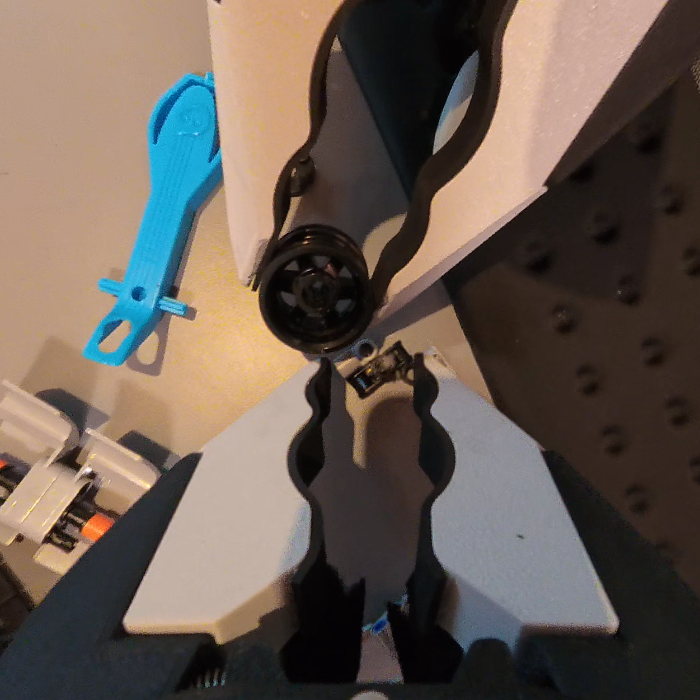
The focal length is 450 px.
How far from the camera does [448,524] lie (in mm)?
73

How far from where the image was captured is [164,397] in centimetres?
15.8

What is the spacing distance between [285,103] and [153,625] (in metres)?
0.096

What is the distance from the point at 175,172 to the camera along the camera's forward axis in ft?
0.514

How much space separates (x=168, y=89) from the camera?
16.8cm

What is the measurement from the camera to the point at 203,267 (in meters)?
0.163

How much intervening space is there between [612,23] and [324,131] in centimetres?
9.9

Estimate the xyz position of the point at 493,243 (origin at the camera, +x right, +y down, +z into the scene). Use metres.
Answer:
(0.046, -0.032, 0.146)

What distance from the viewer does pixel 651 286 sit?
0.474 feet

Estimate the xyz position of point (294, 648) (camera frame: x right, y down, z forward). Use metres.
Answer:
(-0.020, 0.107, 0.147)

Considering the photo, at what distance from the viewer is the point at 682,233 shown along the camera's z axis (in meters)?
0.146

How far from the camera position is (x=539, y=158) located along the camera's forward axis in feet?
0.335

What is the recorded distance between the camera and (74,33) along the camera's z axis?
6.67 inches

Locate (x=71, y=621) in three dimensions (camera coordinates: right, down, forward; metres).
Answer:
(-0.039, 0.038, 0.061)
